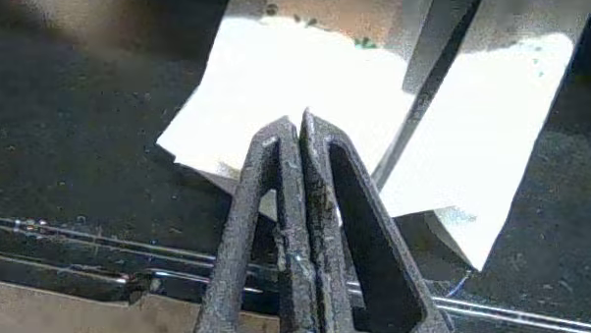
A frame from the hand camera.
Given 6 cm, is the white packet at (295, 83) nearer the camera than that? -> no
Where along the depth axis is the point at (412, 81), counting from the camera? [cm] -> 14.4 cm
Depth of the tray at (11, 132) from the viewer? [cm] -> 14.3 cm
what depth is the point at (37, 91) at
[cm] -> 14.4 cm
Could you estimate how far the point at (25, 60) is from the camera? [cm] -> 14.4 cm
